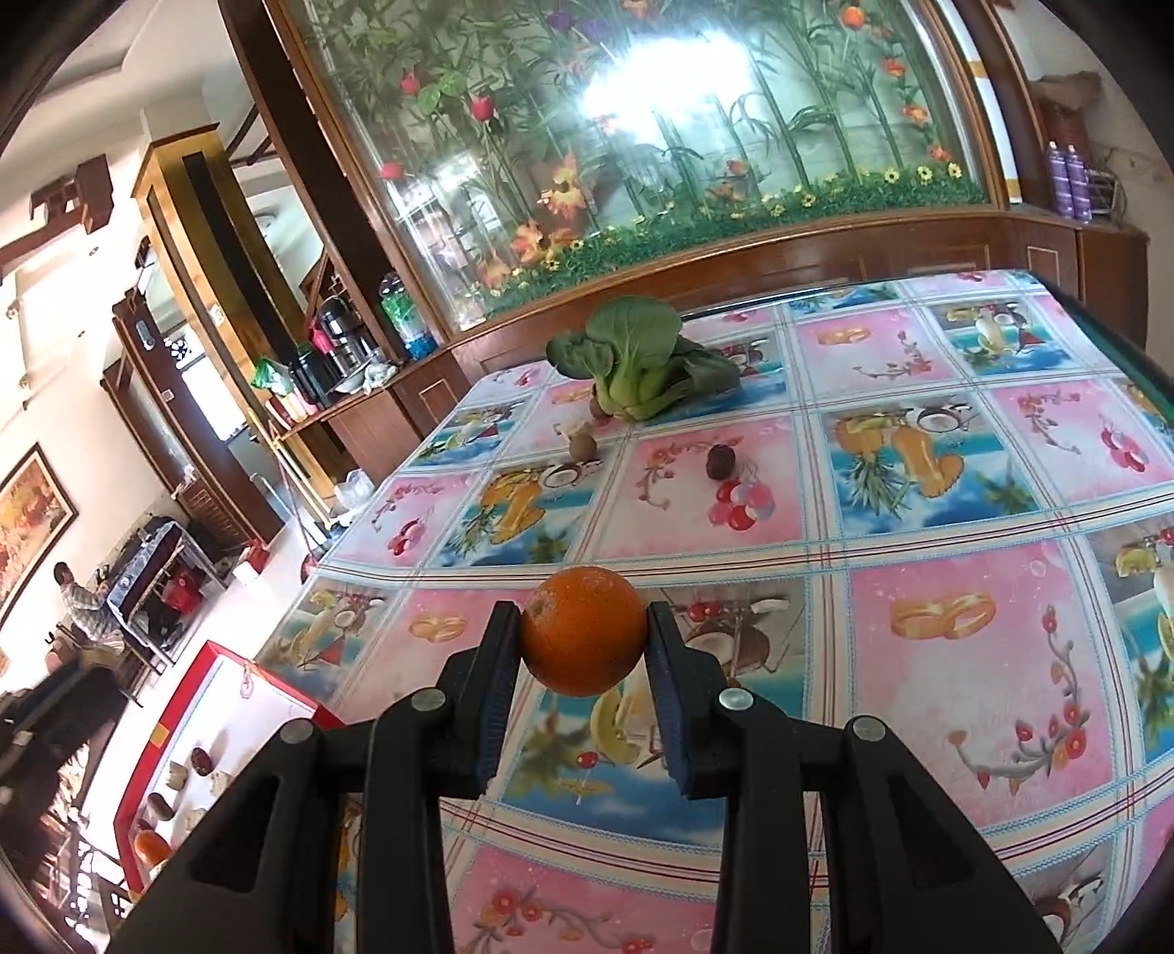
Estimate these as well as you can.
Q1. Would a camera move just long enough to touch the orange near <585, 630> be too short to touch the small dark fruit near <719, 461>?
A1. yes

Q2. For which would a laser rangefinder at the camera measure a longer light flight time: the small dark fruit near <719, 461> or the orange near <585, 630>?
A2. the small dark fruit

